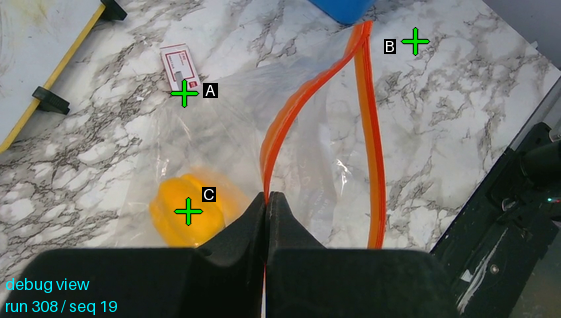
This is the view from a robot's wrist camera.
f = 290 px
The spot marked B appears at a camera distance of 19.4in.
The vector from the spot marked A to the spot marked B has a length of 15.6in.
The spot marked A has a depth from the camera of 14.2in.
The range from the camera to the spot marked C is 10.6in.
